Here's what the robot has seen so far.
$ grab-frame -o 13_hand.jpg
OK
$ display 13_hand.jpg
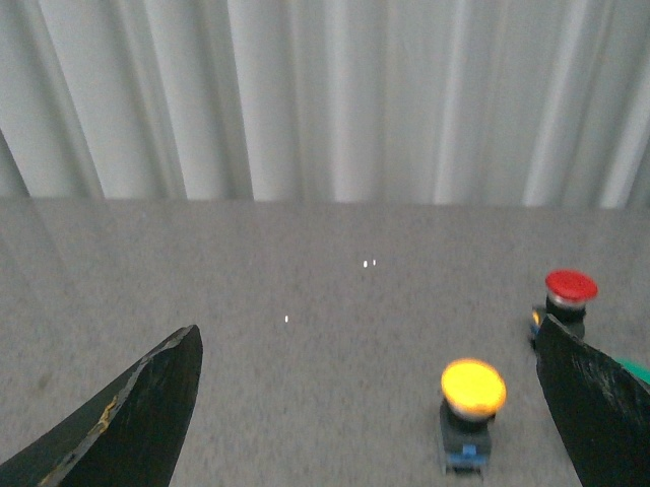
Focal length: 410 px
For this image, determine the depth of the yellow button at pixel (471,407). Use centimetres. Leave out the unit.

24.0

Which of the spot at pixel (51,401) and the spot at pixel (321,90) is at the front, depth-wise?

spot at pixel (51,401)

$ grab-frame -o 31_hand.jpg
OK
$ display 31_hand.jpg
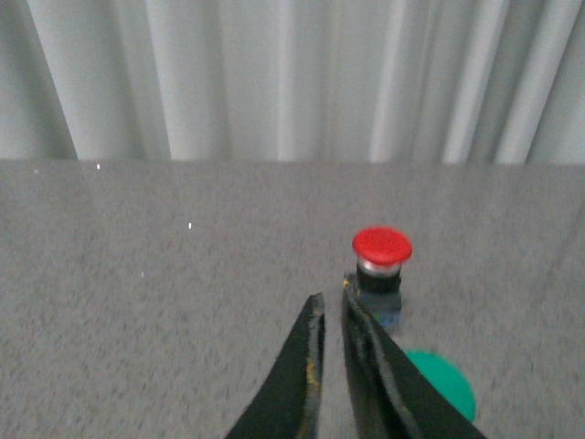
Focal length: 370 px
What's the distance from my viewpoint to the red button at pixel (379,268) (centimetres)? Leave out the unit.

23.0

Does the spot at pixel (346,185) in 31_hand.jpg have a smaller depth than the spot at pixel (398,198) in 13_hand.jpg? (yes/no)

Yes

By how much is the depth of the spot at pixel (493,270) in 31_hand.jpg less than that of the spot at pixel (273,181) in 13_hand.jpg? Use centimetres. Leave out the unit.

34.5

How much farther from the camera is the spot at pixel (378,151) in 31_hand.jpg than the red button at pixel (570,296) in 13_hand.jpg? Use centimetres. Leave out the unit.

23.2

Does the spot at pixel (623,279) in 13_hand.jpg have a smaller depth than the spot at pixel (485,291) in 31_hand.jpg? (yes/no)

No

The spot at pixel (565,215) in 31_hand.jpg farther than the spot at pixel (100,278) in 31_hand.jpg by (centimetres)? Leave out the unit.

11.6

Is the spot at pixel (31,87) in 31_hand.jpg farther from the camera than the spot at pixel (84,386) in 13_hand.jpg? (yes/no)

Yes

